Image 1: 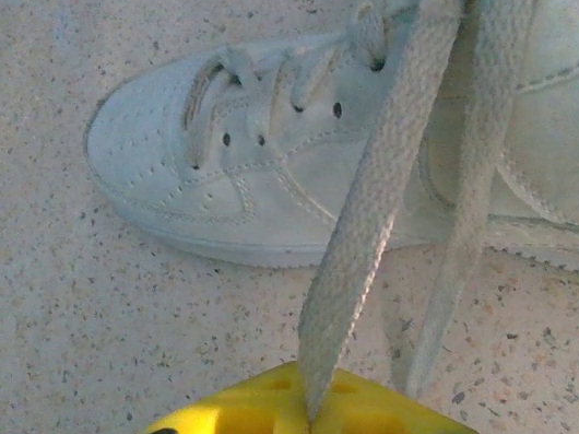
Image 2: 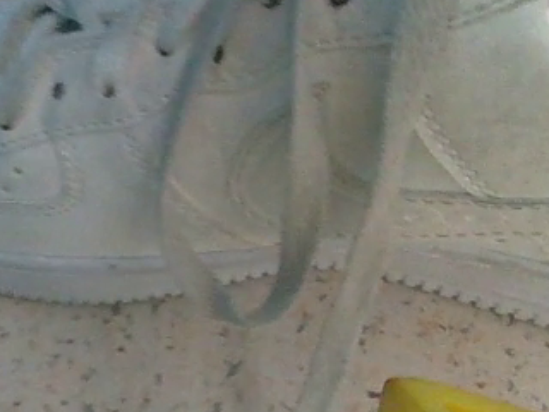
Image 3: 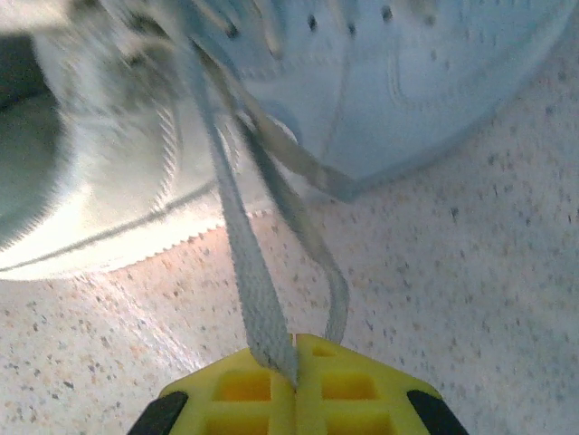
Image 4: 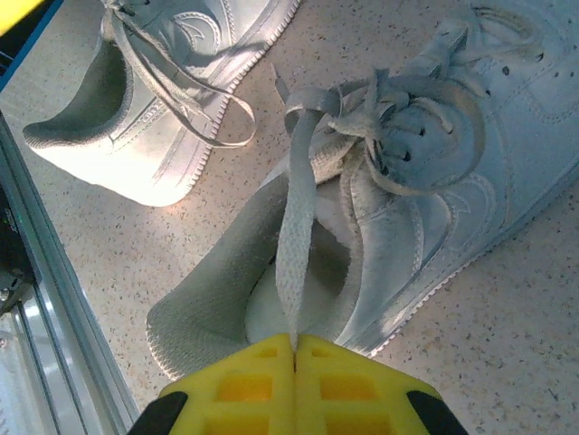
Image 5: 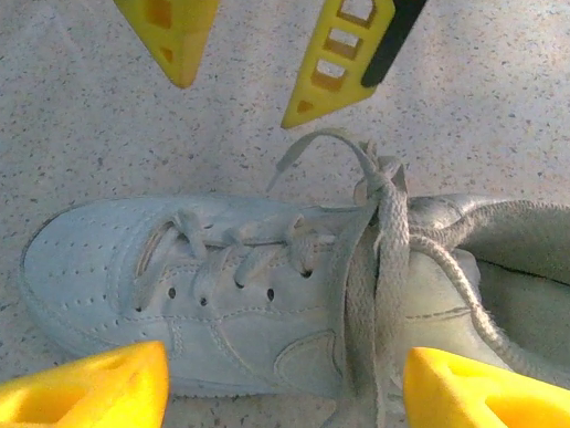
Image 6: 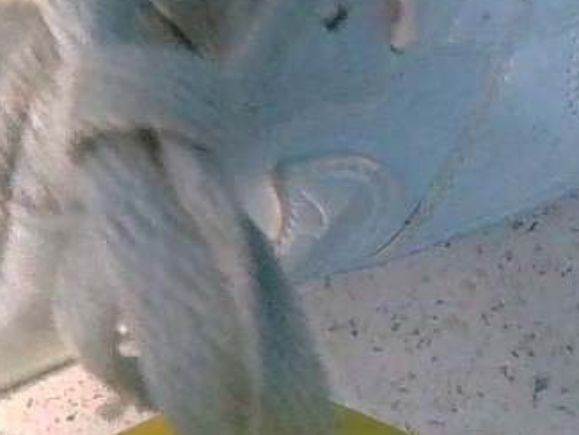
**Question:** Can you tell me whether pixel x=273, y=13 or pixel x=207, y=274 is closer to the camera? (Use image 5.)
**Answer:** pixel x=207, y=274

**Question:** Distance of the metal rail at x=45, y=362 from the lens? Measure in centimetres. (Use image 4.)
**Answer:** 33.7

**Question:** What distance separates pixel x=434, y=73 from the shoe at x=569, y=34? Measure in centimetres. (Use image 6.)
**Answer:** 2.8

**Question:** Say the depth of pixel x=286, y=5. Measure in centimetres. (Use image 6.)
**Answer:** 7.4

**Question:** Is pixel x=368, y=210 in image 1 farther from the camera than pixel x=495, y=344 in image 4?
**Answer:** no

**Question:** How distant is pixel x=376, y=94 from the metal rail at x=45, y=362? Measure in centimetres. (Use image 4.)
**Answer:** 38.5

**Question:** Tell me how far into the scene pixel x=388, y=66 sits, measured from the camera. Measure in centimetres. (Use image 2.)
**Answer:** 11.8

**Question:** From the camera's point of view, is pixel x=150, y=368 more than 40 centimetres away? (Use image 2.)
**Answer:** no

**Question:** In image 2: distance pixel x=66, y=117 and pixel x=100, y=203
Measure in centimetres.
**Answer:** 2.1

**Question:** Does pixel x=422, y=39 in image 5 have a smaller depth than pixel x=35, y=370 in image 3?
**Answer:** no

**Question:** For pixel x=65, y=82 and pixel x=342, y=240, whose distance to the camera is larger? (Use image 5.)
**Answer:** pixel x=65, y=82

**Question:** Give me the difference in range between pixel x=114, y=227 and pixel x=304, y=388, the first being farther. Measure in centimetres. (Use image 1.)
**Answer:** 15.4

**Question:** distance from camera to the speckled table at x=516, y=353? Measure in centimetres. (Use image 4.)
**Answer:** 17.7

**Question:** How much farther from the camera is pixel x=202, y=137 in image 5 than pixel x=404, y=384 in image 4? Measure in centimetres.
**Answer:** 22.0

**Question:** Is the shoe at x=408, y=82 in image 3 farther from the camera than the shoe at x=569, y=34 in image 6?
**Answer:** yes

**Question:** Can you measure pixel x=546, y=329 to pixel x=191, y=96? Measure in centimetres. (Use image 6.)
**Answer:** 14.5

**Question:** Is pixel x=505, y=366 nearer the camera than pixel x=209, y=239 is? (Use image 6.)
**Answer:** no

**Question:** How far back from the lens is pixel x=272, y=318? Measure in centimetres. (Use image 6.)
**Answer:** 6.3

